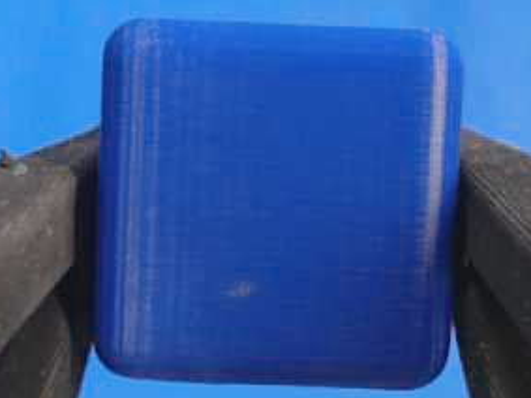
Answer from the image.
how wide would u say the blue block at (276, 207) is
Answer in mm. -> 40 mm
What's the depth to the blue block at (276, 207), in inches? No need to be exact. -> 5 in
